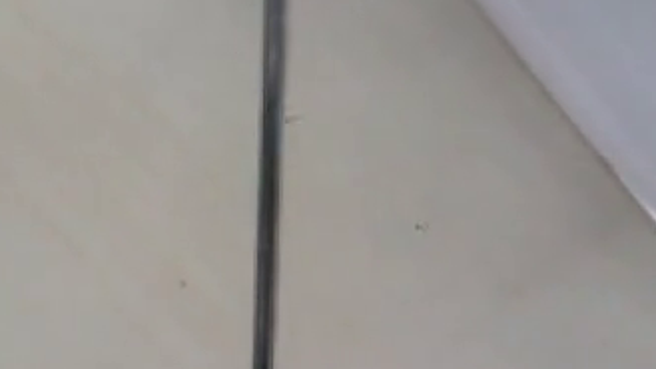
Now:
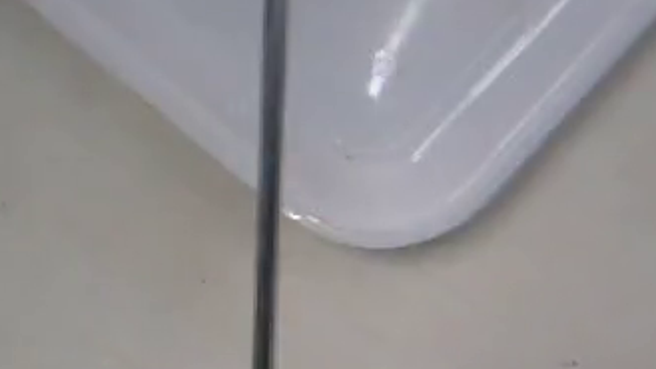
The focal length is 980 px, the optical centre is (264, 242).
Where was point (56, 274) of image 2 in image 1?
[461, 303]
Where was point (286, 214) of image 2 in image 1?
out of view
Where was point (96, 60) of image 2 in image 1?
[564, 110]
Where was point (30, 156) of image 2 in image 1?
[468, 187]
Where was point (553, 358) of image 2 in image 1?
out of view
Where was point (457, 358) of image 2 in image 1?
out of view
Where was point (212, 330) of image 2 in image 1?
out of view
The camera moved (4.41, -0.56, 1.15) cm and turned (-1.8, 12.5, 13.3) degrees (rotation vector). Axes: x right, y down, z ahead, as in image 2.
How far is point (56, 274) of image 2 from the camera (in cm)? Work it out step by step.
In image 1: (461, 303)
Lens distortion: small
Corrected for the turn = (461, 303) rotated by (1.8, -12.5, -13.3) degrees = (251, 250)
Disparity in x = 251 - 56 = 195 px
Pixels from centre = 251 - 264 = -13 px
Depth = (focal length × move right - pixels from centre × move ahead) / disparity = (980 × 4.41 - (-13) × 1.15) / 195 = (4321.8 - (-14.95)) / 195 = 4336.75 / 195 = 22.2 cm
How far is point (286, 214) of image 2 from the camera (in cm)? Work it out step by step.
In image 1: out of view, so can't triangulate
Depth ≈ 21.8 cm
